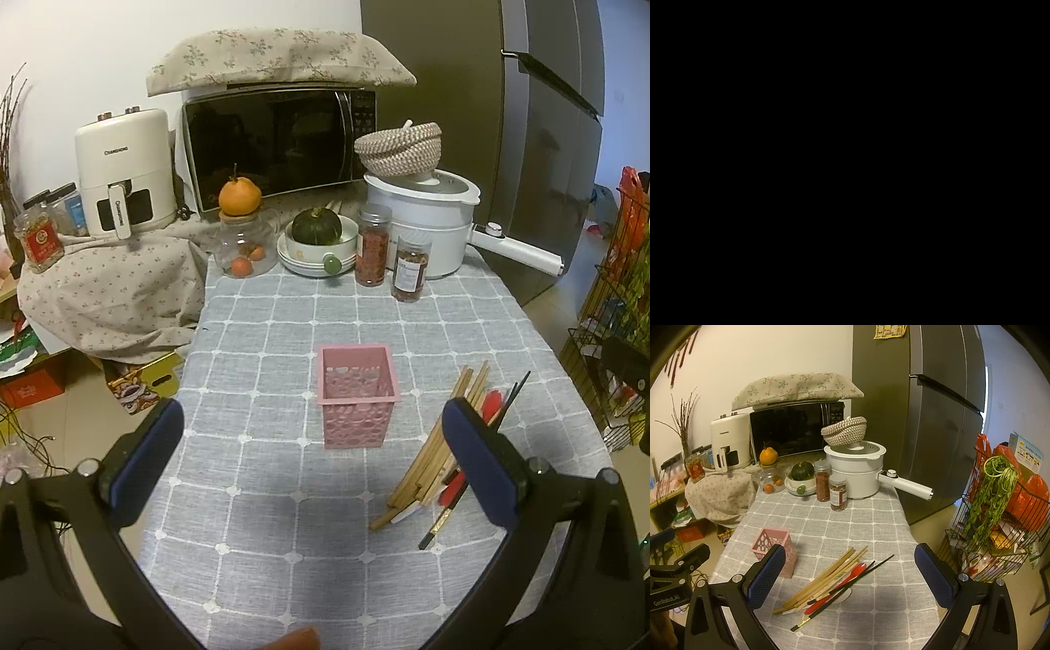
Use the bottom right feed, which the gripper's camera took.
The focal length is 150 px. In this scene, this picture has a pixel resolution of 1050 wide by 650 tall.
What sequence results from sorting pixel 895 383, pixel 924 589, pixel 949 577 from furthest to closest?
pixel 895 383
pixel 924 589
pixel 949 577

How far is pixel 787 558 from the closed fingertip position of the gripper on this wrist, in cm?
23.9

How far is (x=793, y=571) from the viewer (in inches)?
13.16

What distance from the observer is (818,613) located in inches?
9.69

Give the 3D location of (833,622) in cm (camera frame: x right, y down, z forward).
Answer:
(-3.4, 24.2, 23.5)

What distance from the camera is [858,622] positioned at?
23.5 centimetres

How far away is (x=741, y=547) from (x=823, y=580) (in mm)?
278

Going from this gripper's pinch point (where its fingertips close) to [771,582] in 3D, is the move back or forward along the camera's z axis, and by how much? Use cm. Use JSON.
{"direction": "back", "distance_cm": 5.1}

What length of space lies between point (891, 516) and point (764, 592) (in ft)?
1.577

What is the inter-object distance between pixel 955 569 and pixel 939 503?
621mm

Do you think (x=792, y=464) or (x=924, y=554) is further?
(x=792, y=464)

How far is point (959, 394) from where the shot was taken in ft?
1.657

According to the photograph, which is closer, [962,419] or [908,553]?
[908,553]

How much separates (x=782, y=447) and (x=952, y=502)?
1.251 m

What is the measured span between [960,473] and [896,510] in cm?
75.3

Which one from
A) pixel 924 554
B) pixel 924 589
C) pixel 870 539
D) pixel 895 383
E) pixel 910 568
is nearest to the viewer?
pixel 924 554

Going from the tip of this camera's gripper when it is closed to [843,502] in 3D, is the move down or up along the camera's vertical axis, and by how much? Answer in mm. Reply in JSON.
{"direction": "up", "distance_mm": 29}

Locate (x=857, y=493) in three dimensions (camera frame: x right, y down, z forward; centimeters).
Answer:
(2.2, -2.7, 56.4)

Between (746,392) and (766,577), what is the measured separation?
683mm

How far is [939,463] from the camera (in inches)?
27.49

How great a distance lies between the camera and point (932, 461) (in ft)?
2.178

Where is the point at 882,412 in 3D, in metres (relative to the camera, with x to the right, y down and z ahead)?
(0.161, -0.447, 0.676)

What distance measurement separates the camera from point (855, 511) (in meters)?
0.532

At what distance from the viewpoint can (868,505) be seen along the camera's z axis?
0.558 metres

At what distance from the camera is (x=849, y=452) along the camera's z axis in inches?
20.73

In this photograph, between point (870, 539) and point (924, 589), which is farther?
point (870, 539)

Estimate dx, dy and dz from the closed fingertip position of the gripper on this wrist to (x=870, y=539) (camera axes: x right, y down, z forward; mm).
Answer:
(53, 76, 300)
